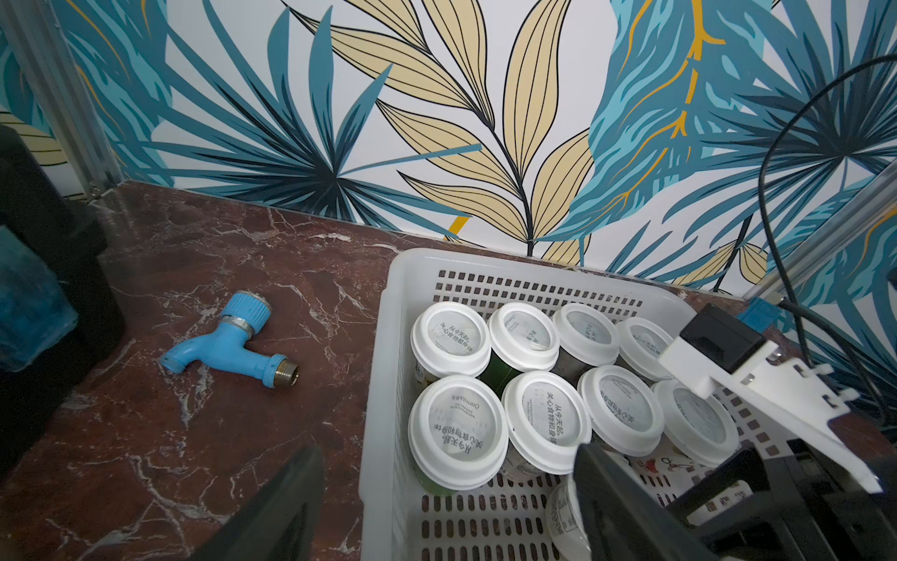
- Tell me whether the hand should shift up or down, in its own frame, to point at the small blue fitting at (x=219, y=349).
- down
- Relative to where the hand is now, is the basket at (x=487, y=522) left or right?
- right
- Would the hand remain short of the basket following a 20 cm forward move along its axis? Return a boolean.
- false
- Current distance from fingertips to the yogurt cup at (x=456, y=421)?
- about 14.0 cm
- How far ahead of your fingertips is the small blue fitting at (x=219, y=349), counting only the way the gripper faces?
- about 15.8 cm
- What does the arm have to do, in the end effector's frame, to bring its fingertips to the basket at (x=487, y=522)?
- right by 3.2 cm, then down by 18.9 cm, then forward by 8.0 cm
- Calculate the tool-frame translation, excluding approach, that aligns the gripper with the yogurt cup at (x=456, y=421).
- right by 0.6 cm, then down by 10.1 cm
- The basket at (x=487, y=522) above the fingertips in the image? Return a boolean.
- false
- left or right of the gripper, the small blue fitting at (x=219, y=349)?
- left
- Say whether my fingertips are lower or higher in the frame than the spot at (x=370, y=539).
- higher
